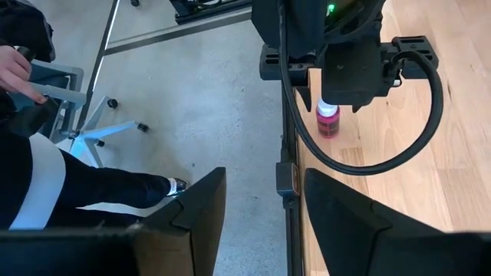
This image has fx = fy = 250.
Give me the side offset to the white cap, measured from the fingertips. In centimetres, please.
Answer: Right by 10.2 cm.
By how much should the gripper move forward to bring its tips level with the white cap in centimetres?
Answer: 23.2 cm.
